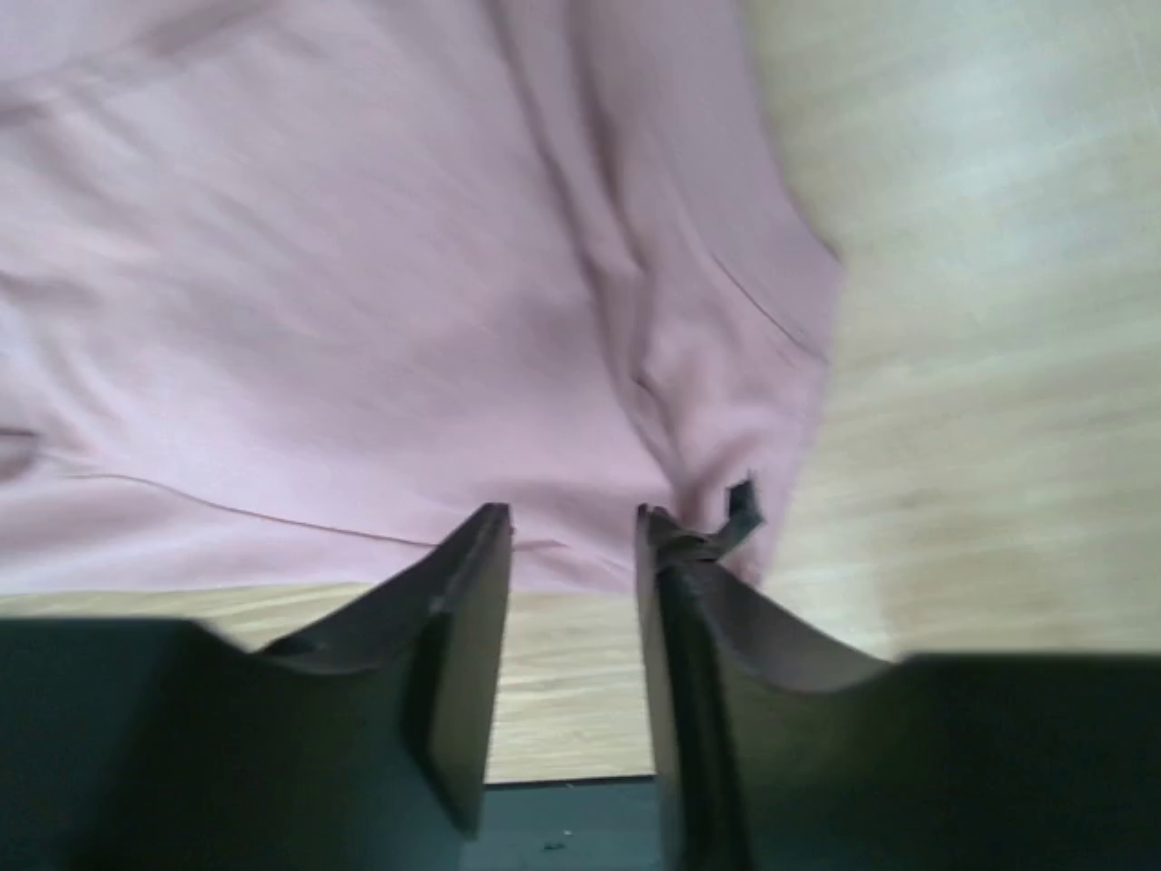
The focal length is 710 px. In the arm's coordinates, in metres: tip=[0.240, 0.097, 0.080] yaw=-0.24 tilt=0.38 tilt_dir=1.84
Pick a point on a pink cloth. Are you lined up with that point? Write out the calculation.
Pink cloth: pixel (361, 309)
Where the gripper would land: (620, 374)
Gap right in the image ≈ -0.078 m
Gap up in the image ≈ 0.015 m
Image right, in the arm's axes = (cos(yaw), sin(yaw)) = (cos(-0.24), sin(-0.24)) = (0.971, -0.238)
Image up, in the arm's axes = (-sin(yaw), cos(yaw)) = (0.238, 0.971)
Move = gap right × image right + gap up × image up = -0.078 × (0.971, -0.238) + 0.015 × (0.238, 0.971) = (-0.072, 0.033) m
Goal = tip + move = (0.240, 0.097) + (-0.072, 0.033) = (0.168, 0.130) m
Length of the move = √((-0.072)² + 0.033²) = 0.079 m
Lined up (within 0.02 m)? 0.079 ≥ 0.02, so no
